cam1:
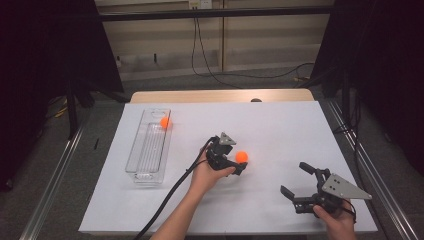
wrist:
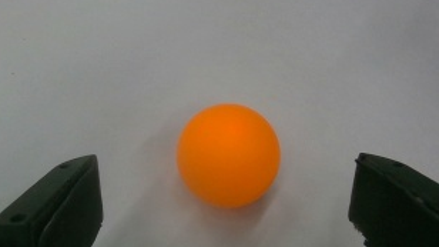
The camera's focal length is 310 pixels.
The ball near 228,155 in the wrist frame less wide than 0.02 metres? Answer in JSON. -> {"answer": false}
